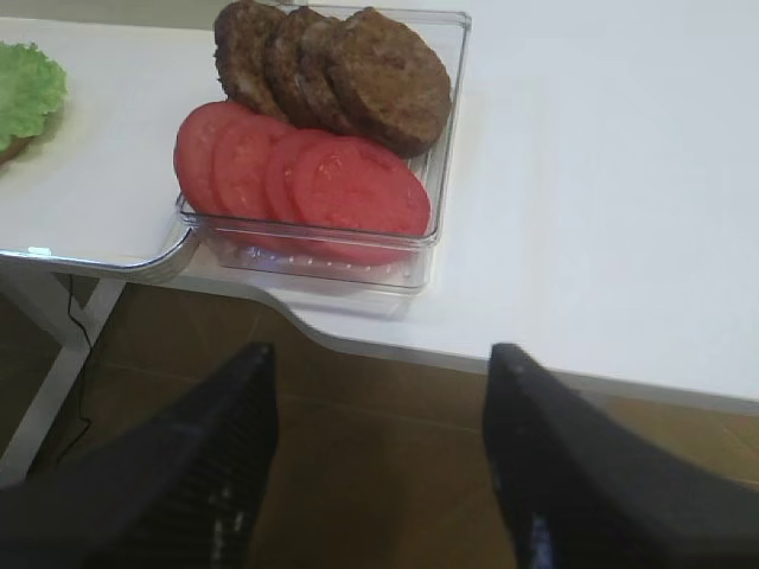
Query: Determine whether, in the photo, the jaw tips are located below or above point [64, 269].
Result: Below
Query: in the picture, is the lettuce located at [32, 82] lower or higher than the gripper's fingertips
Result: Higher
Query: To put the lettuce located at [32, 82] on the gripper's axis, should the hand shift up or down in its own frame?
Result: Up
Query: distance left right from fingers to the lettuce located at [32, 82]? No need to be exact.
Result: 23 centimeters to the left
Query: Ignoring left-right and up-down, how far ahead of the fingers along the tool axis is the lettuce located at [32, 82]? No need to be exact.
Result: Approximately 30 centimeters
